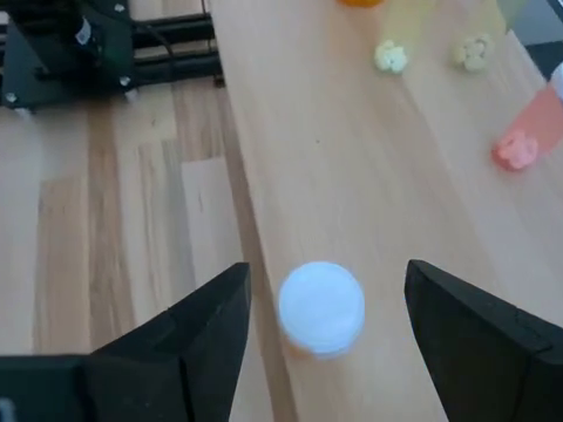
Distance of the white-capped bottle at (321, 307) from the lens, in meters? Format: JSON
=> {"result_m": 0.114}
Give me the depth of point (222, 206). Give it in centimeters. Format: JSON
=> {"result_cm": 35.6}
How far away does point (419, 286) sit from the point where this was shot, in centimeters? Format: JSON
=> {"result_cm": 9.4}
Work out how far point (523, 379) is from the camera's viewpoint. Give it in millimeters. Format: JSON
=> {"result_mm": 58}
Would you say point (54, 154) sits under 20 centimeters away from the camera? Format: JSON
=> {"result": false}
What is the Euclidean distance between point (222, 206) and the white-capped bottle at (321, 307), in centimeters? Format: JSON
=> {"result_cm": 25.3}
